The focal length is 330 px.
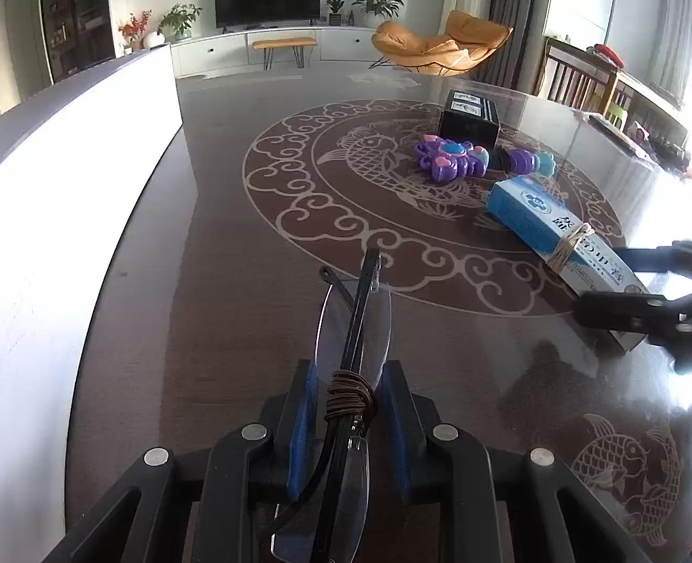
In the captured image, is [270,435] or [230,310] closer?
[270,435]

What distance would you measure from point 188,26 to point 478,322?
2.991 meters

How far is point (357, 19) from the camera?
2052mm

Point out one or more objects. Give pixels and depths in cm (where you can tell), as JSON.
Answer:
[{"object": "purple toy", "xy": [480, 162], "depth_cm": 22.9}, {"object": "white panel", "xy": [36, 218]}, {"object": "black box", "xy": [469, 120], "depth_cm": 26.3}, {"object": "dark patterned table", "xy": [226, 218], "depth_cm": 19.8}]

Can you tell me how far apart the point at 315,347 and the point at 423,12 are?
3.069 meters

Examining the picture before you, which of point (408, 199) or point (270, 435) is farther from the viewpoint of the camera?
point (408, 199)

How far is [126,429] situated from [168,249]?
0.111m

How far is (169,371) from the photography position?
0.128m

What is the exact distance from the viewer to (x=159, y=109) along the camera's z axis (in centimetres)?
23.5

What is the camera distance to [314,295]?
0.160m

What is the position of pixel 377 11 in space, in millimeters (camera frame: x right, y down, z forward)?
(265, -2225, 1972)

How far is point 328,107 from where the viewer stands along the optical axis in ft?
1.106

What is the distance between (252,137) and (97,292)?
20.0cm

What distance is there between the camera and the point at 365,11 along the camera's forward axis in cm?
197.6

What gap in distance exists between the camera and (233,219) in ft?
0.647

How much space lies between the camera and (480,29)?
1.579 meters

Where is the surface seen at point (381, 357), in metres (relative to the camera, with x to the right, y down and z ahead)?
(0.015, 0.033, 0.138)
